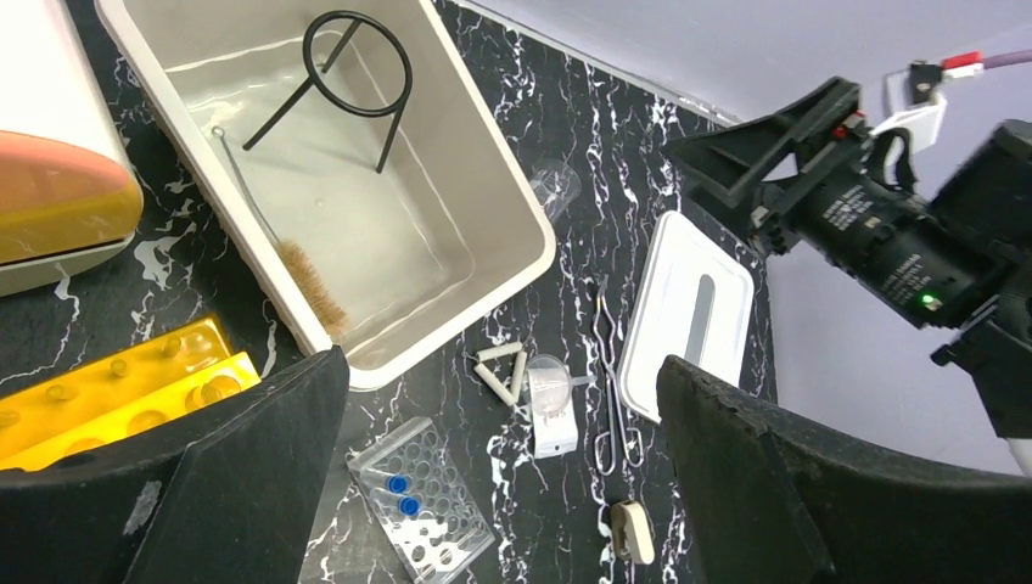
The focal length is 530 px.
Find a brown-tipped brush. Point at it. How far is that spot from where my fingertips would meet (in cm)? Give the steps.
Where the fingertips would meet: pixel (498, 360), depth ≈ 14.9 cm
Brown-tipped brush: pixel (309, 276), depth ≈ 45.7 cm
Ahead = object depth − fingertip depth = 45.7 − 14.9 = 30.8 cm
Right of the fingertips ≈ -16.9 cm
Down from the fingertips ≈ -3.5 cm
Total distance = √(ahead² + right² + down²) = √(30.8² + (-16.9)² + (-3.5)²) = 35.3 cm
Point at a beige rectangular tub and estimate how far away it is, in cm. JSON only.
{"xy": [424, 237], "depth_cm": 52.4}
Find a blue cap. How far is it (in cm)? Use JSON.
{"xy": [407, 505], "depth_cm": 39.5}
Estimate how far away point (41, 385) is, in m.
0.344
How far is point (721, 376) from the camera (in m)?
0.734
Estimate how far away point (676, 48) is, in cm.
72.9
